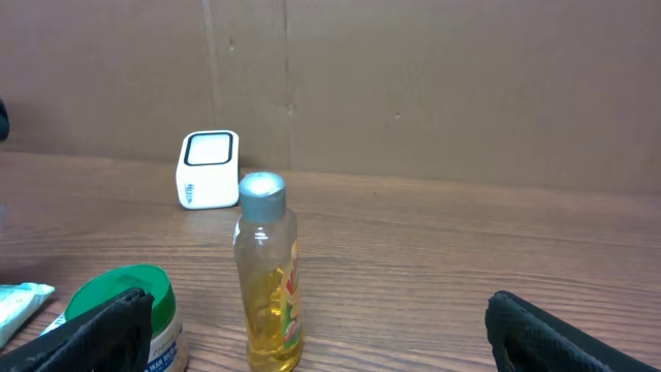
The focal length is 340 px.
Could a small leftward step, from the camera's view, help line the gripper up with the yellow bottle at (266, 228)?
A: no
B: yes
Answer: B: yes
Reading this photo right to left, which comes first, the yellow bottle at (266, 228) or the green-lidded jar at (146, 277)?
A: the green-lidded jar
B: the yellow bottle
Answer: B: the yellow bottle
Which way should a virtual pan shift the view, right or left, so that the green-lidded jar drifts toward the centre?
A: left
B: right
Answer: A: left
